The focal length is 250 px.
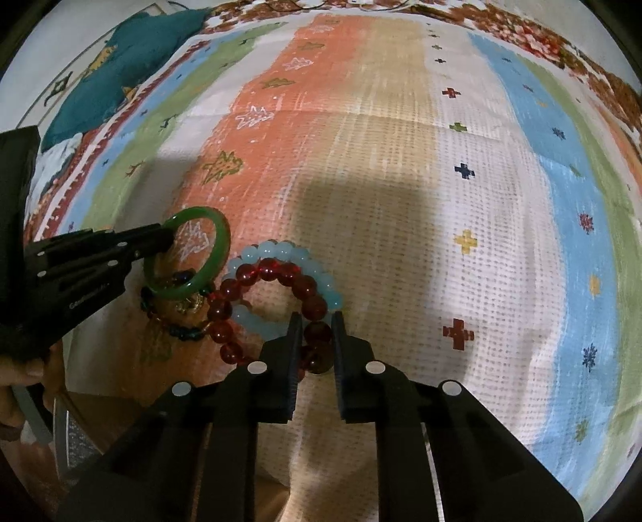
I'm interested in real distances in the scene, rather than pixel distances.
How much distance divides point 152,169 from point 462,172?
29.2cm

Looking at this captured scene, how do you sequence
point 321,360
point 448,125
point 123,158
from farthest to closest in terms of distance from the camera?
point 123,158 → point 448,125 → point 321,360

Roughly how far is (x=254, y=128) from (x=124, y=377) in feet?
0.803

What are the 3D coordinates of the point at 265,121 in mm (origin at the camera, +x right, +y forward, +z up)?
(-52, 202, 134)

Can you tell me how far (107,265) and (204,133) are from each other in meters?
0.179

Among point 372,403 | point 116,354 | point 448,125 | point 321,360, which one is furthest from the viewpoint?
point 448,125

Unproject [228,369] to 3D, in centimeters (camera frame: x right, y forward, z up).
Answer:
(-5.4, 13.0, -6.3)

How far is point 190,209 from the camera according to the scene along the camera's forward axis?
0.173 metres

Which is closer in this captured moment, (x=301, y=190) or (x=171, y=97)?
(x=301, y=190)

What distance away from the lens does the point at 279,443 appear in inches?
4.36

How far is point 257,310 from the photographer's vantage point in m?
0.140

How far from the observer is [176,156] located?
0.206 m

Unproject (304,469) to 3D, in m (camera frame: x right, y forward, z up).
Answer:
(-0.009, 0.103, -0.116)

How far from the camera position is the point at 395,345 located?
4.80 inches

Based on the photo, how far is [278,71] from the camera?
0.241 metres

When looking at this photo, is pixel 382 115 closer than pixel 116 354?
No

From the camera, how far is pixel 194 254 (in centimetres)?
16.0

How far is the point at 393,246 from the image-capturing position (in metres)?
0.141

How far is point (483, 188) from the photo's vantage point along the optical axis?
14.4 cm

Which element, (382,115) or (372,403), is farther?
(382,115)

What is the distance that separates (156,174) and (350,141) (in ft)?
0.639

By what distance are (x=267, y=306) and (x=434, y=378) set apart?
0.102 metres

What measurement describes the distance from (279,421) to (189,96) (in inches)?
15.39
